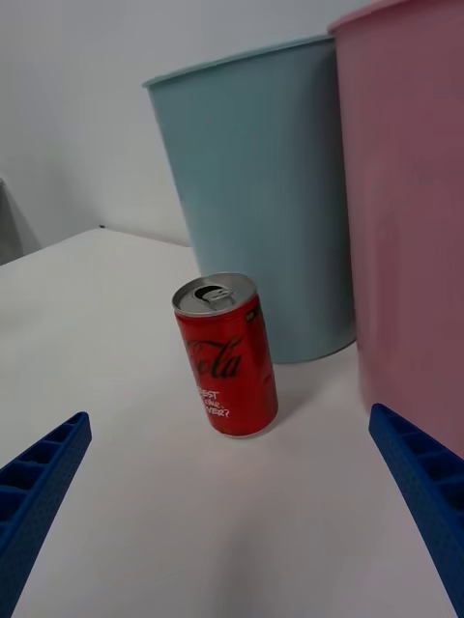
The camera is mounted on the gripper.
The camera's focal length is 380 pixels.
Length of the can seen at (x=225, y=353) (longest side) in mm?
110 millimeters.
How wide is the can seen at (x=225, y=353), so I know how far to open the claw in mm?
49 millimeters.
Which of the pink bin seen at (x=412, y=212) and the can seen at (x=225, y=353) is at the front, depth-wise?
The pink bin.
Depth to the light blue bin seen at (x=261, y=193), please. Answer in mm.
245 millimeters.
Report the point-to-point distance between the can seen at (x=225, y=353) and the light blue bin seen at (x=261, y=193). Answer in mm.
106 millimeters.
